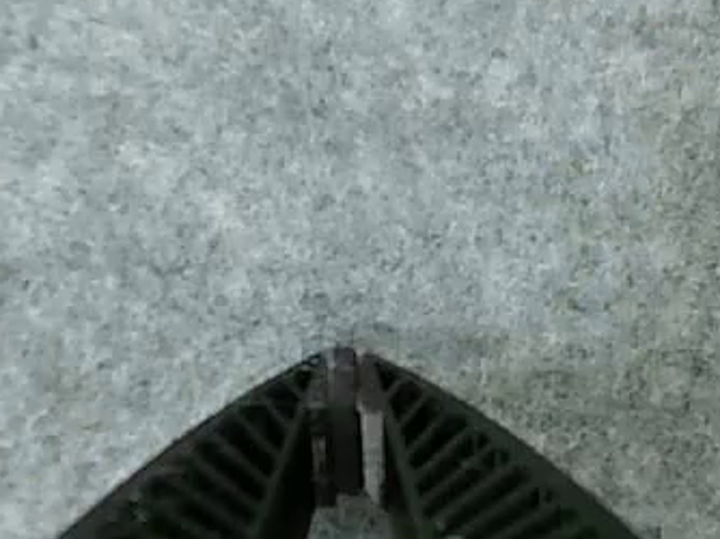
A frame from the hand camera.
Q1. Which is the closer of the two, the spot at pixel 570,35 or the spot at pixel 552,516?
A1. The spot at pixel 552,516.

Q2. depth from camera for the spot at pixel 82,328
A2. 12.6 centimeters.

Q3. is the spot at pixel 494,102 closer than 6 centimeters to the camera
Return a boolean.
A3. False

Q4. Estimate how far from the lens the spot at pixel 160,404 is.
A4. 12.6 centimeters.

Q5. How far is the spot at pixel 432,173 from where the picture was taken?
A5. 12.6 centimeters.

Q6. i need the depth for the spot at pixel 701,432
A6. 12.6 centimeters.

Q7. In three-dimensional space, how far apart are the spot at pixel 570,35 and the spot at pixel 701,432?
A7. 5.4 centimeters.

